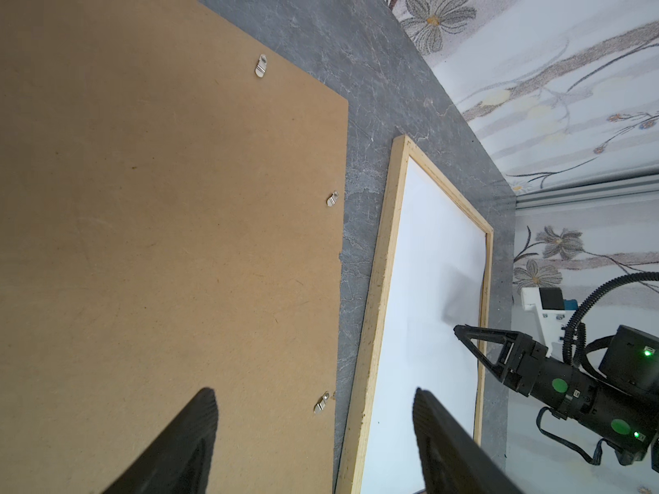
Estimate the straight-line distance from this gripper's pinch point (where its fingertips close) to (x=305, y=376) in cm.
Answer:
18.2

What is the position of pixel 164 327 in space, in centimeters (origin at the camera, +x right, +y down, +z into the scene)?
(-11.3, 5.2, 18.5)

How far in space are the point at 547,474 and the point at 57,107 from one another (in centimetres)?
98.7

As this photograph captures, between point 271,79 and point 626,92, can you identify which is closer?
point 271,79

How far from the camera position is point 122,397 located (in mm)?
168

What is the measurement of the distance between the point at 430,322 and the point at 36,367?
0.428 meters

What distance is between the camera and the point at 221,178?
0.709 ft

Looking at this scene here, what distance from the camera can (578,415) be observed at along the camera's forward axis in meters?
0.339

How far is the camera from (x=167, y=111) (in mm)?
191

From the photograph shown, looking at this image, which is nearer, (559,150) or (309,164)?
(309,164)

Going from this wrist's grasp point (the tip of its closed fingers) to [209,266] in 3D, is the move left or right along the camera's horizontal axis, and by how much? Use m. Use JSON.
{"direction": "left", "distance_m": 0.087}

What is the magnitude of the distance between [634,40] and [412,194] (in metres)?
0.395

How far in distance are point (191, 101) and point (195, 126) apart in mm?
17

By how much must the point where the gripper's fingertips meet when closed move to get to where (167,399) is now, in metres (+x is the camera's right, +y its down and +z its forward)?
(-0.106, 0.048, 0.090)

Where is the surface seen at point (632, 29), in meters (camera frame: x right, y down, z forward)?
(0.435, -0.294, 0.413)

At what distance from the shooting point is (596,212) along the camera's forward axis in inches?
28.40

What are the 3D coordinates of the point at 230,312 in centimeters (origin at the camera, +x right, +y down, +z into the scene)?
(-7.8, 4.8, 21.6)

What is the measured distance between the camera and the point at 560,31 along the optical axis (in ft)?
1.407

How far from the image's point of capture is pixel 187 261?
7.73 inches

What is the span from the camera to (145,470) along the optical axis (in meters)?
0.062

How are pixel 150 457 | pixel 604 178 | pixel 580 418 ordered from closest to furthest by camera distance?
pixel 150 457
pixel 580 418
pixel 604 178

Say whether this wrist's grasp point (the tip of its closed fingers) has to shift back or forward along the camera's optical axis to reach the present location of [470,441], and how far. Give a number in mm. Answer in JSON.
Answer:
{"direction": "back", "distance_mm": 23}

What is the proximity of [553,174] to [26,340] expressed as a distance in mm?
964

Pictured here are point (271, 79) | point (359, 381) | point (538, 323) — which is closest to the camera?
point (271, 79)

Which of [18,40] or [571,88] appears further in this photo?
[571,88]

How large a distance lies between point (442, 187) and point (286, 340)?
34.4 cm

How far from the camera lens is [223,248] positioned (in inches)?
8.46
